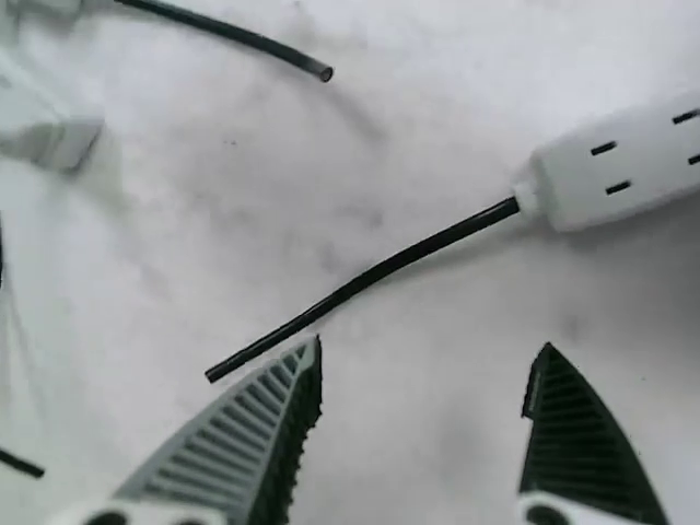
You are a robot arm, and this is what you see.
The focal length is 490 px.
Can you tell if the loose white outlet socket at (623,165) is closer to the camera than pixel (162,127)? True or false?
True
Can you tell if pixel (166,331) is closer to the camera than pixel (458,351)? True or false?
False
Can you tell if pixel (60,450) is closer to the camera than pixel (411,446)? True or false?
False
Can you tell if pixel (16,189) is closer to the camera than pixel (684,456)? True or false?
False
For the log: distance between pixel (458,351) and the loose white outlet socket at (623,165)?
Approx. 8.3 cm
